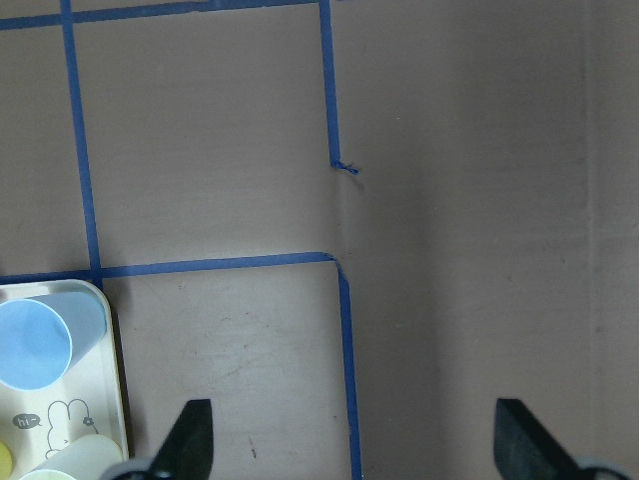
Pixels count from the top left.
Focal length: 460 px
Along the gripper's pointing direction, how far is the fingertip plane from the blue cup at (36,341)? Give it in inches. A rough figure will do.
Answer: about 10 in
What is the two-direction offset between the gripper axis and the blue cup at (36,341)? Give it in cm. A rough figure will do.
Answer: left: 28 cm, then down: 6 cm
